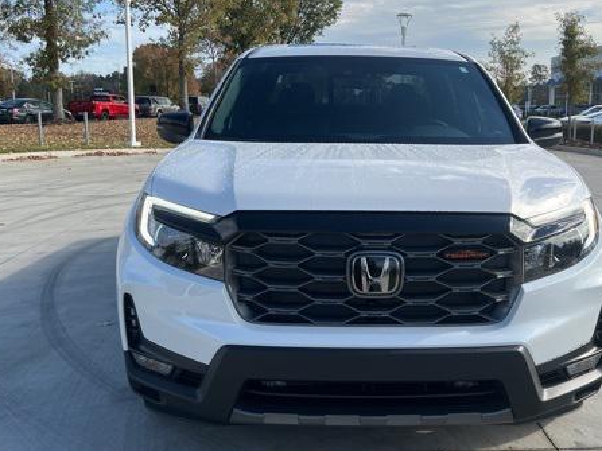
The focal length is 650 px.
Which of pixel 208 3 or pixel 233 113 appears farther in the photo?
pixel 208 3

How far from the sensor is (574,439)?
9.97ft

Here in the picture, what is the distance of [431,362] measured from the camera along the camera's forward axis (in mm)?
2317

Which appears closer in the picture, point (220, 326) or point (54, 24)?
point (220, 326)

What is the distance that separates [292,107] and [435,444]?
80.2 inches

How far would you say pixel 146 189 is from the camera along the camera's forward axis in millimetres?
2938

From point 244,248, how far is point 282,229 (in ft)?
0.55

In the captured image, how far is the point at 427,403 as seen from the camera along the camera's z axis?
2.41 m

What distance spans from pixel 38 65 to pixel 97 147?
10.1 m

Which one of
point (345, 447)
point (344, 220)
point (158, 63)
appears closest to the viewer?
point (344, 220)

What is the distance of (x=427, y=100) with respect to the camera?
3.95m

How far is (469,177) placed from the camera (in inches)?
105

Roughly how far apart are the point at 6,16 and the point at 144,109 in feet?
49.2

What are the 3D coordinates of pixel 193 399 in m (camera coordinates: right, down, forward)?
(-0.40, 0.65, 2.47)

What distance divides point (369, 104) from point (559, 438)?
2108 mm

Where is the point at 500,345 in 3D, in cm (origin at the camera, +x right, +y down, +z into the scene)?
(73, 44, 234)

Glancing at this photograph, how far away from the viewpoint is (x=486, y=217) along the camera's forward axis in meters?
2.41

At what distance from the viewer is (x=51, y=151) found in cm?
1857

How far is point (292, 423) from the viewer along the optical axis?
7.85ft

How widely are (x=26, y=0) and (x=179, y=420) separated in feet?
92.3

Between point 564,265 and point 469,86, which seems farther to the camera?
point 469,86

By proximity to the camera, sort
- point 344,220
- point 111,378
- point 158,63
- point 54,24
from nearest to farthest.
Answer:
point 344,220 → point 111,378 → point 54,24 → point 158,63

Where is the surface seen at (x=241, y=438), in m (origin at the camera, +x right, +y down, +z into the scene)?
(-0.28, 1.00, 3.12)
